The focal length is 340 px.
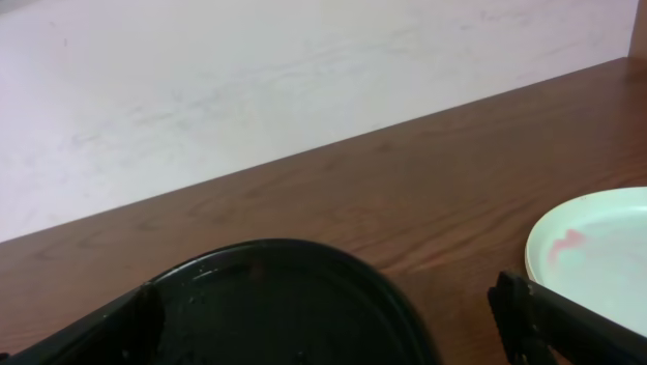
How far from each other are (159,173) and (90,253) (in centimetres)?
17.2

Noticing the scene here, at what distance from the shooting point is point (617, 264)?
0.879ft

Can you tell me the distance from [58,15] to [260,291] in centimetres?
50.7

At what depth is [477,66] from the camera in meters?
0.611

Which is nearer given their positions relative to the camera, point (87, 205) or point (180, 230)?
point (180, 230)

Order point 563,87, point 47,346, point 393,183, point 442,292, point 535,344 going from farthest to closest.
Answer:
1. point 563,87
2. point 393,183
3. point 442,292
4. point 535,344
5. point 47,346

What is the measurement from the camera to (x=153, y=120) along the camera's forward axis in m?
0.568

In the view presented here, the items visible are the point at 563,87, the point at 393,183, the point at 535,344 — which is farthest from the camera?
the point at 563,87

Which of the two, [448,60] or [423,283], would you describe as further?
[448,60]

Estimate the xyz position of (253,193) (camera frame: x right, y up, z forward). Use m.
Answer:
(-0.113, -0.017, 0.538)

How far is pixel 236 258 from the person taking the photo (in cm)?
38.0

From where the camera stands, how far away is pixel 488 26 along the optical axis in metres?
0.581

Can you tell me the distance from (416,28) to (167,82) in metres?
0.422

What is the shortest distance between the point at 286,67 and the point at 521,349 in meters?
0.534

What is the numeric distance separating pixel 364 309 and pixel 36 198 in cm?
66.8

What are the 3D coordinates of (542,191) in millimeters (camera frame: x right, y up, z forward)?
(239, -10, 368)

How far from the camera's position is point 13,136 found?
1.837 ft

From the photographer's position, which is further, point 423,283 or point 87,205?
point 87,205

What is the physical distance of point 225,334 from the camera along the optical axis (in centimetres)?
30.7

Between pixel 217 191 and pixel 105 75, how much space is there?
10.09 inches

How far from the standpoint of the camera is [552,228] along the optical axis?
30.3cm

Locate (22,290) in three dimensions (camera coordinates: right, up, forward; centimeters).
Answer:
(-43.8, -15.7, 47.6)

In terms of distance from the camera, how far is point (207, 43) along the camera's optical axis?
20.55 inches
